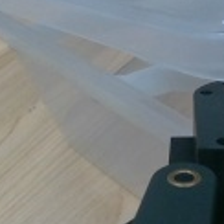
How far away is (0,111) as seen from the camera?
29.9 centimetres

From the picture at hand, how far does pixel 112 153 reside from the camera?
0.226 metres

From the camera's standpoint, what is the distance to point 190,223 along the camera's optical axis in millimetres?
63

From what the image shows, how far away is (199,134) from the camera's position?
0.286 ft

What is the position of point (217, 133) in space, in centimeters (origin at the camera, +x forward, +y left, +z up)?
(8.7, -2.4, -0.5)

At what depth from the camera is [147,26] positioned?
131 mm

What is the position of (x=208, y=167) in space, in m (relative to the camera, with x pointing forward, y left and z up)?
(0.077, -0.019, -0.011)

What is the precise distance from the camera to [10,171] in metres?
0.259

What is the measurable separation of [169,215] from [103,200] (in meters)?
0.166

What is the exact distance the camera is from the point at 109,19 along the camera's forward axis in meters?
0.139

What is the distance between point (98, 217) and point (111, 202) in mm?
10

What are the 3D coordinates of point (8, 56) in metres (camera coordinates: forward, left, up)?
(0.341, 0.079, 0.044)

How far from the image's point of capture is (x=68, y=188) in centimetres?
24.0

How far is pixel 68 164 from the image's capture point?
9.92 inches
